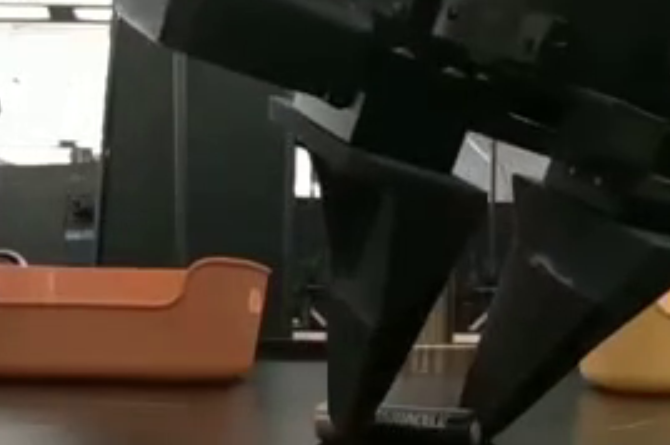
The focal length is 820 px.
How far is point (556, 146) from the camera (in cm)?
19.9
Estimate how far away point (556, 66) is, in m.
0.160
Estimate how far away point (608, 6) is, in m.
0.164
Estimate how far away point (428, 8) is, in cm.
19.4
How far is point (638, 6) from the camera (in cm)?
16.5
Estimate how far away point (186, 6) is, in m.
0.123
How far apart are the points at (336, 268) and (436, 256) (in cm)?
3.5
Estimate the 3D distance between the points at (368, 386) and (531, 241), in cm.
6.6
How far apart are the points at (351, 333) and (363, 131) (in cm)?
5.3
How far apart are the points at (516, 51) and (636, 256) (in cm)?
6.1
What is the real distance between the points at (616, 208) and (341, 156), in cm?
8.6
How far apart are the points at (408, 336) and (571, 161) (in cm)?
6.2
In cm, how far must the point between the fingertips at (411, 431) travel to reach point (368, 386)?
3.3
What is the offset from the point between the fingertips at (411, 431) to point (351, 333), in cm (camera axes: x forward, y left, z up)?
-2.7, 1.3, 2.8
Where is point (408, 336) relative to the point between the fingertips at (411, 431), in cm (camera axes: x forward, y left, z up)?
-3.4, 0.0, 2.9
